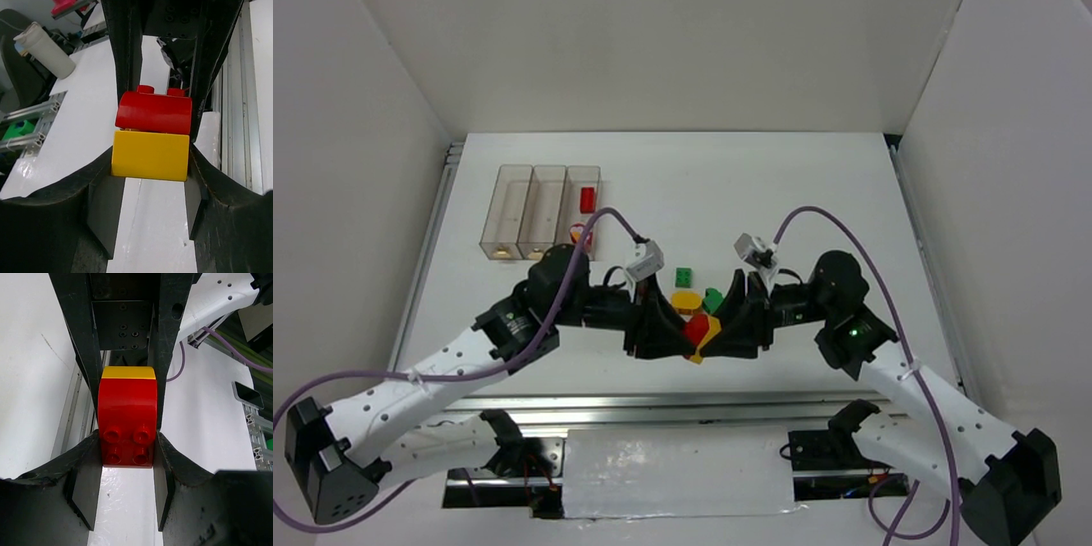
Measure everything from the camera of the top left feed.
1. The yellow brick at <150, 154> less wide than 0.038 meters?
yes
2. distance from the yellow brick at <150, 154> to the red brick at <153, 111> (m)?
0.02 meters
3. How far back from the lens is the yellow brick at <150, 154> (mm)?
107 millimeters
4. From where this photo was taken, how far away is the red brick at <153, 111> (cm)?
12 centimeters
